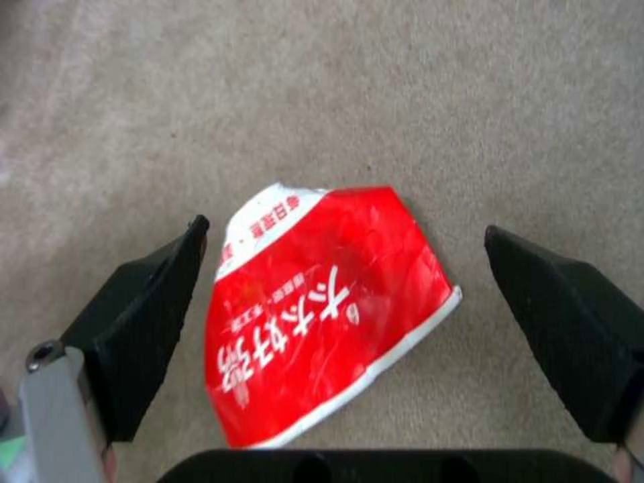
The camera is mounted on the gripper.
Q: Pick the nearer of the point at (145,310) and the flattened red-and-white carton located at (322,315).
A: The point at (145,310).
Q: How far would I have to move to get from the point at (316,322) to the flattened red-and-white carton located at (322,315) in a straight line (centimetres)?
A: Approximately 0.4 centimeters.
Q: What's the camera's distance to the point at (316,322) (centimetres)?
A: Approximately 17.4 centimeters.
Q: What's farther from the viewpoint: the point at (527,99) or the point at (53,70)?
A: The point at (53,70).
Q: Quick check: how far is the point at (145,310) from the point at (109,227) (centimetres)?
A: Approximately 24.3 centimeters.
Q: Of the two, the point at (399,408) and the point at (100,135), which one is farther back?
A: The point at (100,135).
